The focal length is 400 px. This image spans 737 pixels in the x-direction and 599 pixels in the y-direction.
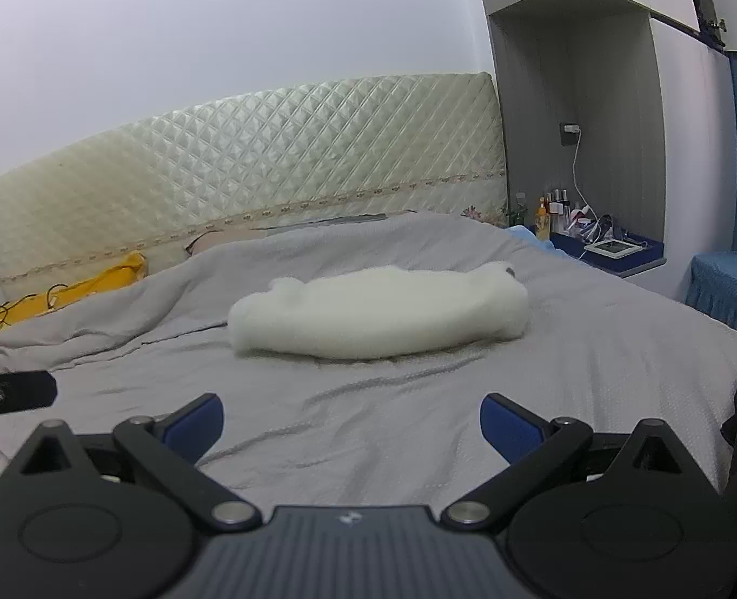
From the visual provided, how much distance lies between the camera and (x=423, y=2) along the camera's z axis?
110.9 cm

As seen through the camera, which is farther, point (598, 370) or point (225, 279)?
point (225, 279)

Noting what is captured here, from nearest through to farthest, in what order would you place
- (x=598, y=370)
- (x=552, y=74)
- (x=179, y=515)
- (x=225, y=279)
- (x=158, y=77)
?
(x=179, y=515)
(x=598, y=370)
(x=225, y=279)
(x=158, y=77)
(x=552, y=74)

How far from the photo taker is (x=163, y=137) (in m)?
0.962

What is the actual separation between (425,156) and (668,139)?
80.5cm

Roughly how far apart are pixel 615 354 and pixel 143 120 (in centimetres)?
121.7

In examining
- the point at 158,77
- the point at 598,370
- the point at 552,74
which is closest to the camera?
the point at 598,370

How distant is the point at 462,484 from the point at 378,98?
1.046m

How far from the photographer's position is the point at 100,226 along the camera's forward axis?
3.192ft

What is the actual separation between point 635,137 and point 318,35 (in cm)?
107.5

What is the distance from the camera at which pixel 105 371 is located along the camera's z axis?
0.641 metres

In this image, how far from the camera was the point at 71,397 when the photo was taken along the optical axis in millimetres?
556

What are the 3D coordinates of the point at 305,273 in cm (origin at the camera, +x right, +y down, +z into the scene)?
(-13.2, -5.4, 84.1)

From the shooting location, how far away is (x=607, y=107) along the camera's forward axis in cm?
110.7

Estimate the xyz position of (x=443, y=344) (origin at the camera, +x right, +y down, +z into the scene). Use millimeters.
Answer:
(105, 62, 555)

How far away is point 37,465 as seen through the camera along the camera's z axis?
58 mm

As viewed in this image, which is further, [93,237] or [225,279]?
[93,237]

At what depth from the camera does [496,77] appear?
3.786 feet

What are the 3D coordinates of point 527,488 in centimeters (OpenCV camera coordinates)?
(2.8, 3.3, 6.2)

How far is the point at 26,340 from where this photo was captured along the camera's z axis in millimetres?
670

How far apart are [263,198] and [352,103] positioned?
0.372 m

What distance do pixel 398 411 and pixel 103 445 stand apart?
40.3cm

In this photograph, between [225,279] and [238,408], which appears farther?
[225,279]
